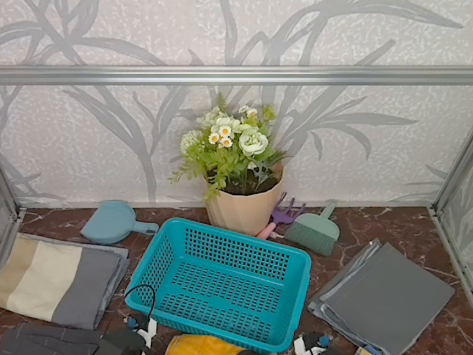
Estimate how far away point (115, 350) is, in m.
0.64
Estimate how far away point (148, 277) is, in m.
1.00
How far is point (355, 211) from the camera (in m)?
1.23
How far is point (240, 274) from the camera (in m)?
1.08
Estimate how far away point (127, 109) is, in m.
1.06
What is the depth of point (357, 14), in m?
0.90
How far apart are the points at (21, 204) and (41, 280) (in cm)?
31.7
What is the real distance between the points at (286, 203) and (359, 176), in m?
0.21
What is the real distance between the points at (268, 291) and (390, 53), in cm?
57.9
